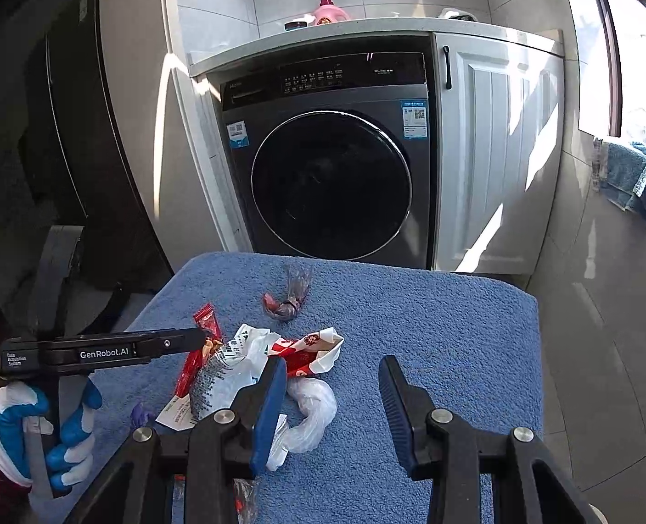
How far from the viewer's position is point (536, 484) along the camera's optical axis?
0.039 m

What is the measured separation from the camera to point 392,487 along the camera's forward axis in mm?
170

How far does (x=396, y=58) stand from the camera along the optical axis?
570 millimetres

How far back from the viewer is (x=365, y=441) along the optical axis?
0.211m

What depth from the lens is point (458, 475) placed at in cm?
4.7

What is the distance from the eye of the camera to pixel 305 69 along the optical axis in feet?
2.061

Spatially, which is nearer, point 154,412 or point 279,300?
point 154,412

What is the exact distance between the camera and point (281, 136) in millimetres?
734

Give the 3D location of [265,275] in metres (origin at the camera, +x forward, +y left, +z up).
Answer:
(0.442, 0.092, -0.021)

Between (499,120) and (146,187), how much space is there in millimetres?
1157

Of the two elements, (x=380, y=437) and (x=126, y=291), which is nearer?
(x=380, y=437)

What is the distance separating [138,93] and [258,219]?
2.074ft

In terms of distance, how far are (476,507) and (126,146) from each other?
1148 mm

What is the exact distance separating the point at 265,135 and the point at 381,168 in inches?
13.52

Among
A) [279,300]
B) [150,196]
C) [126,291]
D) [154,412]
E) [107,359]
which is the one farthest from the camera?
[126,291]

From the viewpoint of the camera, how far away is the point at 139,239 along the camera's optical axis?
3.585 ft

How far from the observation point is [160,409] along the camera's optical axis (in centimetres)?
26.0

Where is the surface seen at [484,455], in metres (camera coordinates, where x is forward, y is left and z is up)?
(0.056, -0.046, -0.054)

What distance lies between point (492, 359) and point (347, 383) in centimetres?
16.0

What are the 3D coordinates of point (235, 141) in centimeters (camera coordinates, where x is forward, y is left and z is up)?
(78.9, 27.0, 37.7)

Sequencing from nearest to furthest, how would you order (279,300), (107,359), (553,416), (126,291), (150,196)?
(107,359)
(279,300)
(553,416)
(150,196)
(126,291)

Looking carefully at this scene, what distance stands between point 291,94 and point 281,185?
0.279m

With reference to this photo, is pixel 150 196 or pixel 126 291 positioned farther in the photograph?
pixel 126 291
